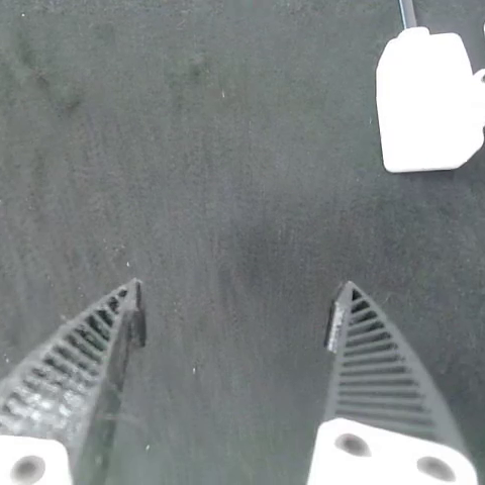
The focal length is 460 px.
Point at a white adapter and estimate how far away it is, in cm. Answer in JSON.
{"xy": [429, 97], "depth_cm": 16.5}
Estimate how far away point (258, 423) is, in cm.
16.4
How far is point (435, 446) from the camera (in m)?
0.076
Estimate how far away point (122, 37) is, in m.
0.214
